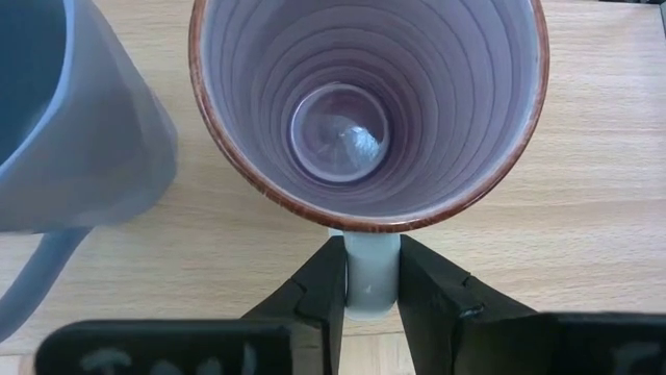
Prompt: How far into the scene is the spot at pixel (x=402, y=21), counting from the camera? Answer in centimeters. Number only.
Response: 11.2

Prompt: I want to know how far the spot at pixel (x=402, y=21) is from the spot at pixel (x=357, y=165). Answer in centimeters. Number only.
Response: 6.9

Prompt: Tell me: the spot at pixel (x=475, y=33) or the spot at pixel (x=565, y=144), which is nearer the camera?
Response: spot at pixel (x=475, y=33)

